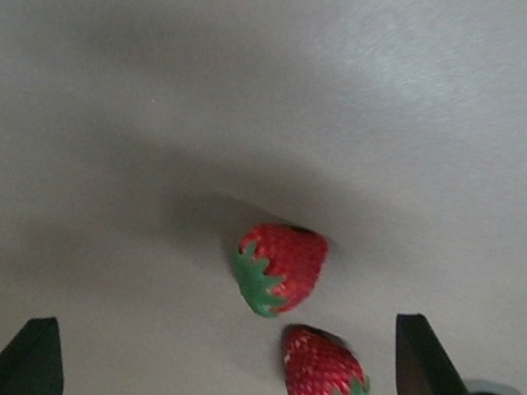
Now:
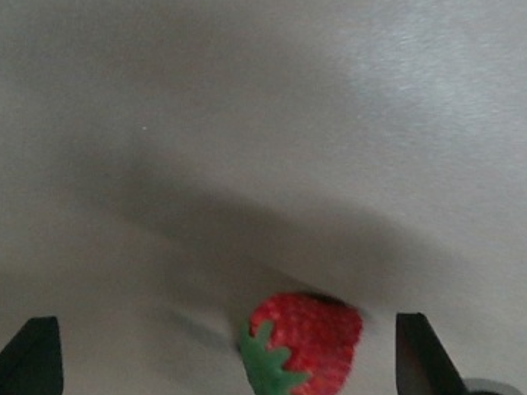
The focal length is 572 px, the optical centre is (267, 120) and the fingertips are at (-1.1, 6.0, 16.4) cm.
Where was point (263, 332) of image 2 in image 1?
[249, 250]
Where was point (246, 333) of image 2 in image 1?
[236, 251]
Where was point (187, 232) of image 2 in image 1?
[190, 180]
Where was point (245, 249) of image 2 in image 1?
[235, 191]
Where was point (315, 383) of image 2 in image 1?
[289, 285]
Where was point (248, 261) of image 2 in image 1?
[237, 200]
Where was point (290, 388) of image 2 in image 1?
[270, 288]
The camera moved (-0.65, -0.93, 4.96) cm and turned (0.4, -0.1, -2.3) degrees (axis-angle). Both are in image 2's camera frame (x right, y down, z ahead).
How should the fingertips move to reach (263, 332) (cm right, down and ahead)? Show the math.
Match in image 1: (249, 250)
Lens distortion: small
With the camera's turn undone = (249, 250) rotated by (-0.4, 0.1, 2.3) degrees = (245, 253)
Disparity in y = 253 - 332 = -79 px
Pixels from centre = 253 - 120 = 133 px
Depth = (focal length * move down - pixels from centre * move ahead) / disparity = (572 * (-0.93) - 133 * 4.96) / (-79) = (-531.96 - 659.68) / (-79) = -1191.64 / (-79) = 15.1 cm
Right of the camera = (x - centre x) * depth / focal length = (263 - 267) * 15.1 / 572 = -0.1 cm
Down from the camera = (y - centre y) * depth / focal length = (332 - 120) * 15.1 / 572 = 5.6 cm
From the fingertips = (right, down, depth) - fingertips = (-0.1, 5.6, 15.1) - (-1.1, 6.0, 16.4) = (1.0, -0.4, -1.3) cm
Between the fingers? yes
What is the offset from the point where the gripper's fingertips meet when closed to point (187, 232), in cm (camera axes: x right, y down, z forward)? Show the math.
Match in image 1: (190, 180)
Lens distortion: small
With the camera's turn undone = (190, 180) rotated by (-0.4, 0.1, 2.3) degrees = (189, 181)
Disparity in y = 181 - 232 = -51 px
Pixels from centre = 181 - 120 = 61 px
Depth = (focal length * move down - pixels from centre * move ahead) / disparity = (572 * (-0.93) - 61 * 4.96) / (-51) = (-531.96 - 302.56) / (-51) = -834.52 / (-51) = 16.4 cm
Right of the camera = (x - centre x) * depth / focal length = (187 - 267) * 16.4 / 572 = -2.3 cm
Down from the camera = (y - centre y) * depth / focal length = (232 - 120) * 16.4 / 572 = 3.2 cm
From the fingertips = (right, down, depth) - fingertips = (-2.3, 3.2, 16.4) - (-1.1, 6.0, 16.4) = (-1.2, -2.8, 0.0) cm
Between the fingers? no
